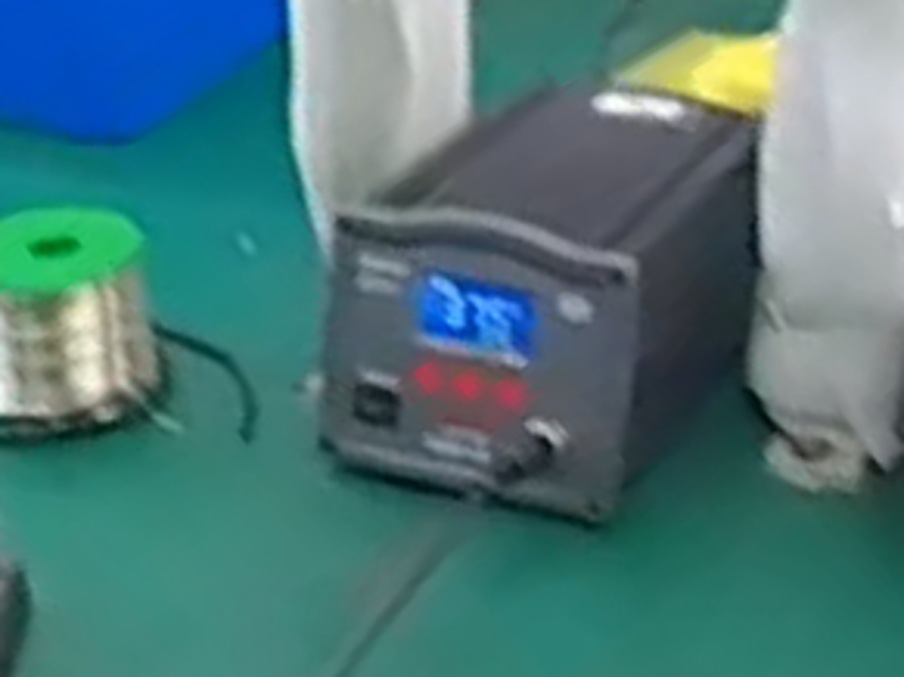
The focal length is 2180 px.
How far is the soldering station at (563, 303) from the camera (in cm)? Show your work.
Edge pixels: (326, 303), (753, 303)
Physical size ≈ 17.5 cm
Size in pixels = 753 − 326 = 427 px
Distance from the camera = focal length × physical size ÷ size in pixels = 2180 × 17.5 ÷ 427 = 89.3 cm
